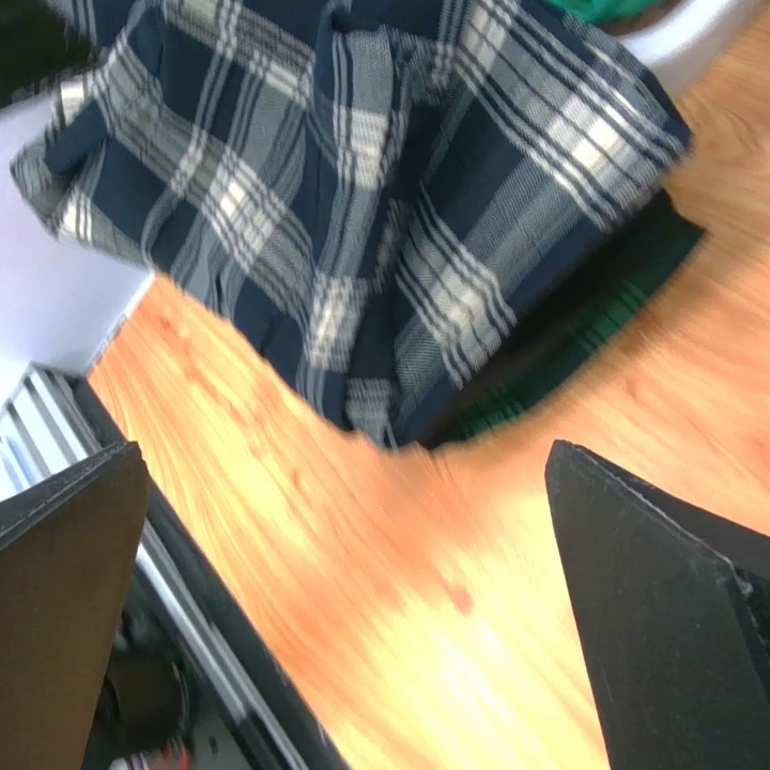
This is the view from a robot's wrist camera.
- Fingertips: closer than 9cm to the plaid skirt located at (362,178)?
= no
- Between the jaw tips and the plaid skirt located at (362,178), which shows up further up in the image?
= the plaid skirt located at (362,178)
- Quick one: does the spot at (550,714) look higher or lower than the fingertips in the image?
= lower
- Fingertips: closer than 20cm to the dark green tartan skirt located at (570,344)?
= no
